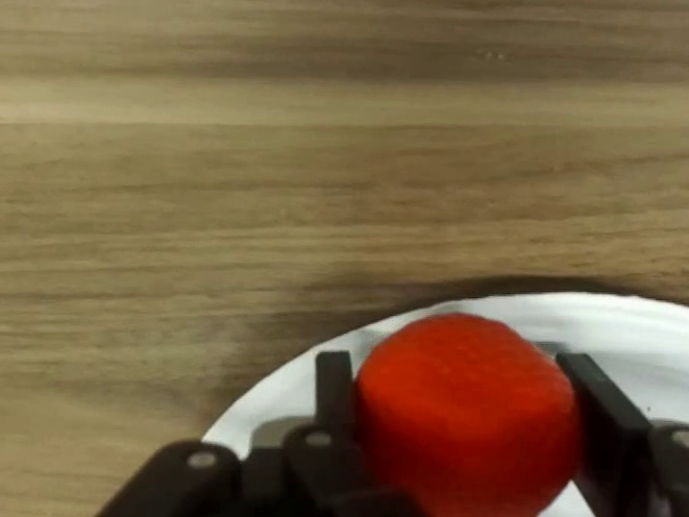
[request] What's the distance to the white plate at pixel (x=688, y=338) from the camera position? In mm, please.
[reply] The white plate at pixel (x=688, y=338) appears at a camera distance of 171 mm.
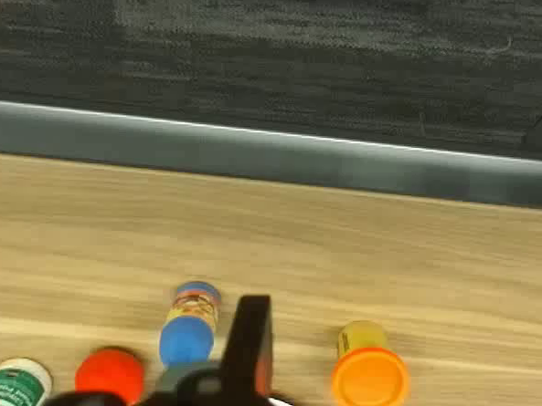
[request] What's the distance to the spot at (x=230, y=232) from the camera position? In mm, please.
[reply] The spot at (x=230, y=232) appears at a camera distance of 465 mm.
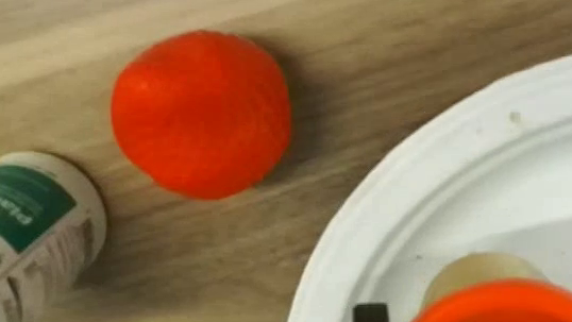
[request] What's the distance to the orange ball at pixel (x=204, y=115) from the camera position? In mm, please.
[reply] The orange ball at pixel (x=204, y=115) appears at a camera distance of 187 mm.
